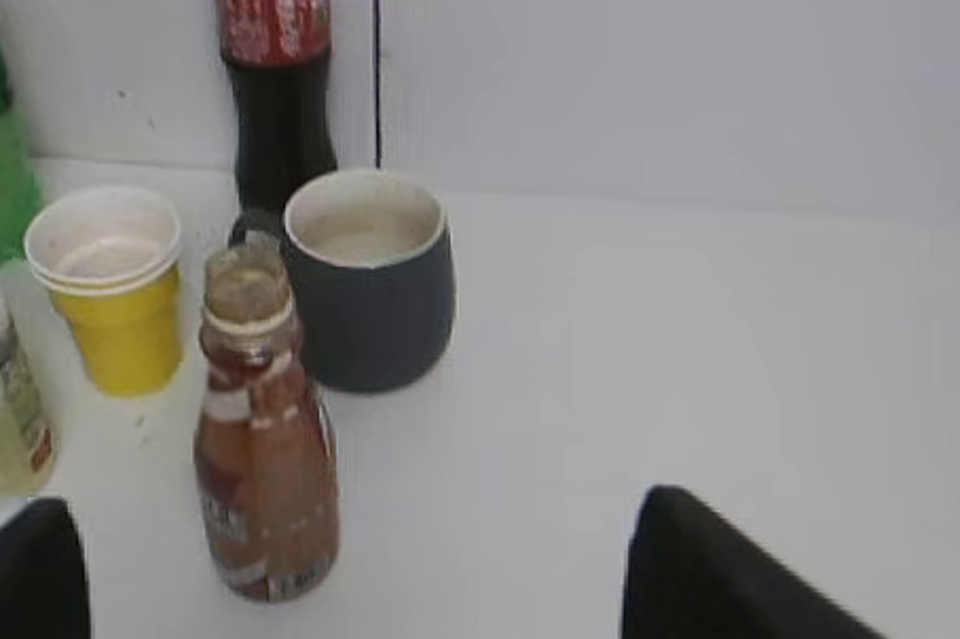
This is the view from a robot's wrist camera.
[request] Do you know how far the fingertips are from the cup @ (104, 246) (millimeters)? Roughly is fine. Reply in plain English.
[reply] Distance from the claw tips to the cup @ (104, 246) is estimated at 426 mm.
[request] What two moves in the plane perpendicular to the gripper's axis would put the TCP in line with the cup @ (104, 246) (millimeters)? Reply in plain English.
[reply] The alignment correction needed for the cup @ (104, 246) in the gripper frame is 120 mm left and 91 mm down.
